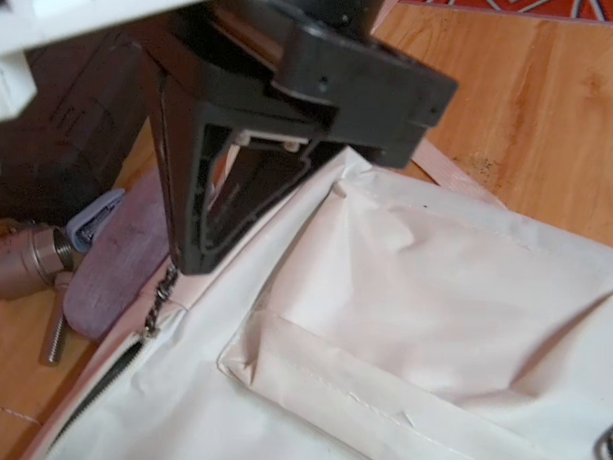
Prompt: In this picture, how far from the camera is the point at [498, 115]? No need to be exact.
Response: 45 centimetres

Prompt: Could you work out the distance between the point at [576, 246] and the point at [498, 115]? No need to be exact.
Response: 17 centimetres

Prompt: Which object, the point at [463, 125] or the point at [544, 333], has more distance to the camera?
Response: The point at [463, 125]

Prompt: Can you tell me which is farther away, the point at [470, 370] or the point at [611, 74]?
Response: The point at [611, 74]

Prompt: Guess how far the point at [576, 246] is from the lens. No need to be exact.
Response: 31 centimetres

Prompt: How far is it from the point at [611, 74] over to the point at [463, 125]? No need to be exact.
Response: 15 centimetres

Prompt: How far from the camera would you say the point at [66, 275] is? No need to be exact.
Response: 31 centimetres

